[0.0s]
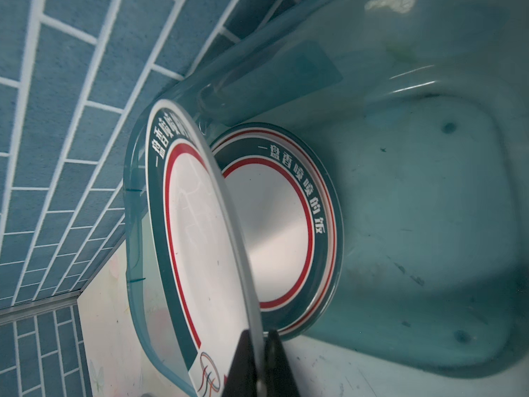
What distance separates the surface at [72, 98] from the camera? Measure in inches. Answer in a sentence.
The camera is 8.9 inches from the surface at [72, 98].
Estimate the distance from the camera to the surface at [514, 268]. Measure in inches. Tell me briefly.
Somewhere near 5.7 inches.
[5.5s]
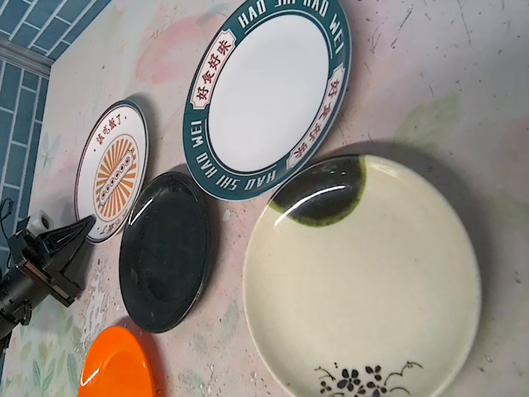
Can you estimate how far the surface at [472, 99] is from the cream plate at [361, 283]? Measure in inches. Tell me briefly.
Looks like 4.7 inches.
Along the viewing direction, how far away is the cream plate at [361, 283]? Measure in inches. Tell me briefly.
Maybe 10.7 inches.
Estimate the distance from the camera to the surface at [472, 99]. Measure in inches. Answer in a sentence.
Its depth is about 10.2 inches.
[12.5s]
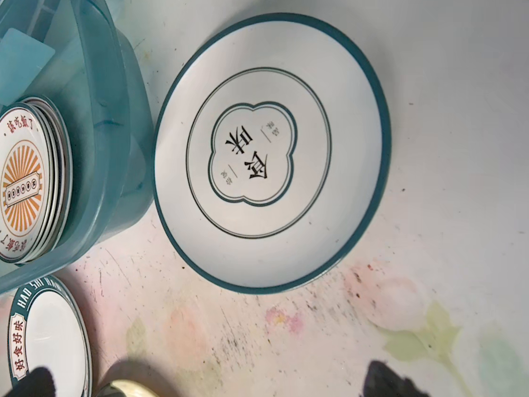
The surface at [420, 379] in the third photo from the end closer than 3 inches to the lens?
Nope
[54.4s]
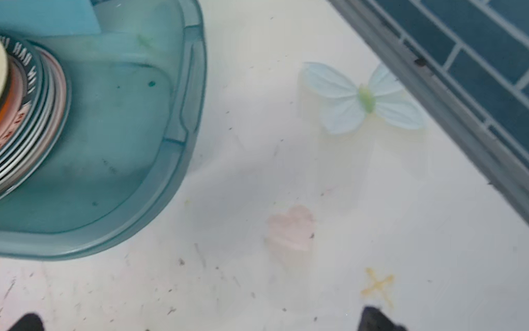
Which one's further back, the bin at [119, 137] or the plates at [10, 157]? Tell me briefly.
Farther: the bin
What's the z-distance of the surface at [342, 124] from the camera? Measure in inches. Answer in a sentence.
The surface at [342, 124] sits about 13.4 inches away.
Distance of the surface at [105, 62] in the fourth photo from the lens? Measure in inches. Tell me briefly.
14.0 inches or so.
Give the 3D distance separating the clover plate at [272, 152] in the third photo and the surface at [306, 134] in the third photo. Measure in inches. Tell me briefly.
About 1.0 inches.
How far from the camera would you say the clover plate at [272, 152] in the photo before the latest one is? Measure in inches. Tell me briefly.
9.6 inches from the camera.
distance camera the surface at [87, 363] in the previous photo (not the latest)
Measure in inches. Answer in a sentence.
I'd estimate 12.1 inches.
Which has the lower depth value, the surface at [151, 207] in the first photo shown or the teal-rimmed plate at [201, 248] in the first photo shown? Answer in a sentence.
The teal-rimmed plate at [201, 248] in the first photo shown sits closer.
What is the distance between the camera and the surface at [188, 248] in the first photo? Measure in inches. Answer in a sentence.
It's roughly 7.3 inches from the lens.
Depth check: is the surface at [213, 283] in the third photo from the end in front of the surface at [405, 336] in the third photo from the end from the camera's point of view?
Nope
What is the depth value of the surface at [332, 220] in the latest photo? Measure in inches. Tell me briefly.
Looks like 11.8 inches.
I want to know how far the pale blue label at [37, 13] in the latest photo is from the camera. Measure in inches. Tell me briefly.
12.5 inches or so.
